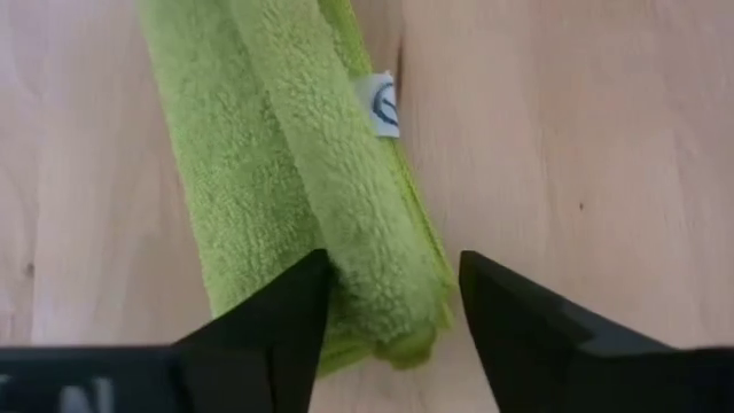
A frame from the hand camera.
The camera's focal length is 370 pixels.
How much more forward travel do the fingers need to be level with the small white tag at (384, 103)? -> Estimated 24 mm.
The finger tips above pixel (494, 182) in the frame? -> No.
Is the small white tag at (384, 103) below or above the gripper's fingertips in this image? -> The small white tag at (384, 103) appears above the gripper's fingertips in the image.
